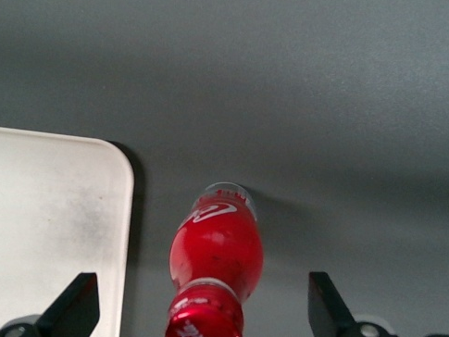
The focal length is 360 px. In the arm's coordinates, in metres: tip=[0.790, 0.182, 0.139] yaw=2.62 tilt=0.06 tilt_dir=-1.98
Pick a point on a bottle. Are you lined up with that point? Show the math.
Bottle: at (216, 259)
Going straight down, the gripper lands at: (199, 279)
Offset right in the picture ≈ 0.007 m
Offset up in the picture ≈ 0.008 m
Picture right, in the arm's axes = (cos(yaw), sin(yaw)) = (cos(2.62), sin(2.62)) = (-0.867, 0.498)
Picture up, in the arm's axes = (-sin(yaw), cos(yaw)) = (-0.498, -0.867)
Move = offset right × picture right + offset up × picture up = 0.007 × (-0.867, 0.498) + 0.008 × (-0.498, -0.867) = (-0.010, -0.003) m
Target = tip + move = (0.790, 0.182) + (-0.010, -0.003) = (0.780, 0.179) m
Length of the move = √((-0.010)² + (-0.003)²) = 0.010 m
Lined up (within 0.02 m)? 0.010 < 0.02, so yes
